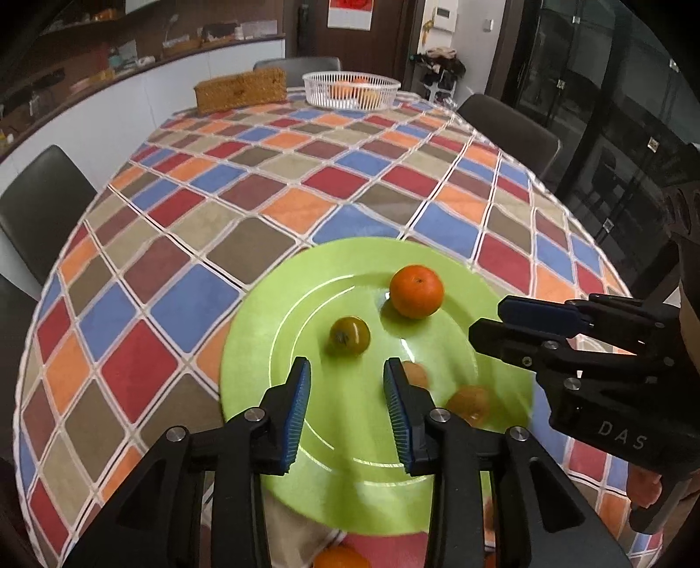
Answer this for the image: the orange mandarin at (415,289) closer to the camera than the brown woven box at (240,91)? Yes.
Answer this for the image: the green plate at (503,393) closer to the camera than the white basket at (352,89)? Yes.
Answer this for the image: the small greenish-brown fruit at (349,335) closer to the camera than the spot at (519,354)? No.
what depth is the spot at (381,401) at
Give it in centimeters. Around 16.5 cm.
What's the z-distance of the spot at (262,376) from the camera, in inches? Around 6.2 in.
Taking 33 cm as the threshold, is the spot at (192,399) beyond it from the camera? No.
